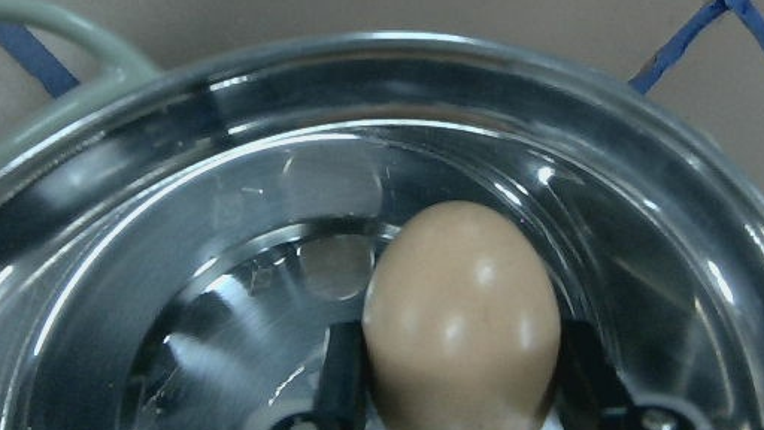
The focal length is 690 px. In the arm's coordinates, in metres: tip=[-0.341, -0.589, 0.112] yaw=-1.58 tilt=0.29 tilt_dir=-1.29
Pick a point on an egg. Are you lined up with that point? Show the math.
Egg: at (463, 317)
Going straight down, the gripper lands at: (458, 366)
Offset right in the picture: about -0.005 m
Offset up in the picture: about 0.017 m
Picture right, in the arm's axes = (cos(yaw), sin(yaw)) = (cos(-1.58), sin(-1.58)) = (-0.009, -1.000)
Picture up, in the arm's axes = (-sin(yaw), cos(yaw)) = (1.000, -0.009)
Move = offset right * picture right + offset up * picture up = -0.005 * (-0.009, -1.000) + 0.017 * (1.000, -0.009) = (0.017, 0.005) m
Goal = tip + move = (-0.341, -0.589) + (0.017, 0.005) = (-0.324, -0.584) m
Length of the move = sqrt(0.017^2 + 0.005^2) = 0.018 m
Lined up (within 0.02 m)? 0.018 < 0.02, so yes
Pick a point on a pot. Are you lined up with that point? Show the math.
Pot: at (141, 269)
Going straight down, the gripper lands at: (458, 366)
Offset right in the picture: about -0.074 m
Offset up in the picture: about 0.014 m
Picture right, in the arm's axes = (cos(yaw), sin(yaw)) = (cos(-1.58), sin(-1.58)) = (-0.009, -1.000)
Picture up, in the arm's axes = (-sin(yaw), cos(yaw)) = (1.000, -0.009)
Move = offset right * picture right + offset up * picture up = -0.074 * (-0.009, -1.000) + 0.014 * (1.000, -0.009) = (0.015, 0.074) m
Goal = tip + move = (-0.341, -0.589) + (0.015, 0.074) = (-0.326, -0.515) m
Length of the move = sqrt(0.015^2 + 0.074^2) = 0.076 m
Lined up (within 0.02 m)? 0.076 >= 0.02, so no
